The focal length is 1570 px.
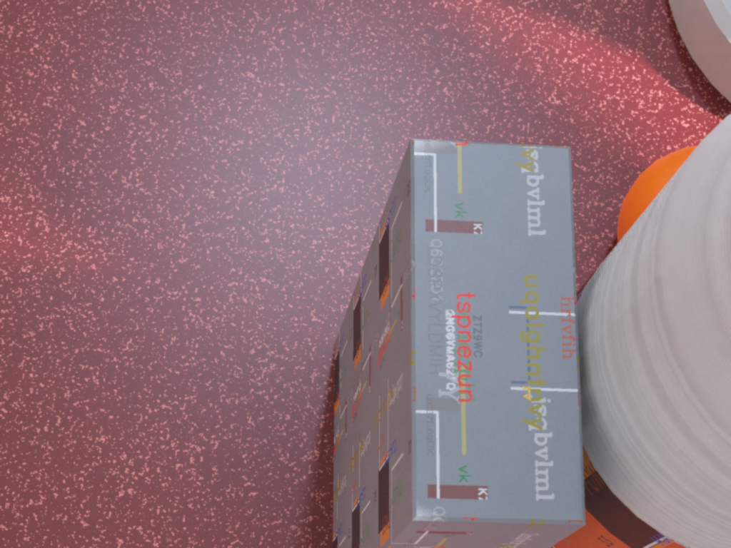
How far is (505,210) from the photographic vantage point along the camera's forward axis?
0.363 m

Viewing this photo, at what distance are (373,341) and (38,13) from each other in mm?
212

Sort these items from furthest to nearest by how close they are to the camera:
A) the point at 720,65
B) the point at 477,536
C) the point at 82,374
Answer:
the point at 720,65
the point at 82,374
the point at 477,536

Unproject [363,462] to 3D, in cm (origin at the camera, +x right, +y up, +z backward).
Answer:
(0.0, -5.2, -43.4)

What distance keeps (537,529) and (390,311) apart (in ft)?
0.231

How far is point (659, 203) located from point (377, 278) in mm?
114

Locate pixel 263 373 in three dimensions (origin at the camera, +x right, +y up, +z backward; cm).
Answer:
(-3.4, -3.3, -52.7)

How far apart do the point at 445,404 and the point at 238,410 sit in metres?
0.186

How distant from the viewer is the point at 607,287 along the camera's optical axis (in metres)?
0.345

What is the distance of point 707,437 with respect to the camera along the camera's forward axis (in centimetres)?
30.6

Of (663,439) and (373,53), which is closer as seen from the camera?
(663,439)

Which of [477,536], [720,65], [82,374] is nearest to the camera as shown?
[477,536]

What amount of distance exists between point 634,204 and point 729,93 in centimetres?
7.9

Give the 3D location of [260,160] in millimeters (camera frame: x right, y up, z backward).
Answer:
(-37, 40, -551)

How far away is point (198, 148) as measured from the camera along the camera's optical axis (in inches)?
21.63

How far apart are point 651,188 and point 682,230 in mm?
220

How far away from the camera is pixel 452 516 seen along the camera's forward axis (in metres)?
0.339

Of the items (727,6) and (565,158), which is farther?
(727,6)

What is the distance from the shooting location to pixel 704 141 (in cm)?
31.2

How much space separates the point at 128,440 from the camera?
51.4 centimetres

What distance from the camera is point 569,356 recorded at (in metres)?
0.354

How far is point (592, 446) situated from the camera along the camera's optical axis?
365 mm
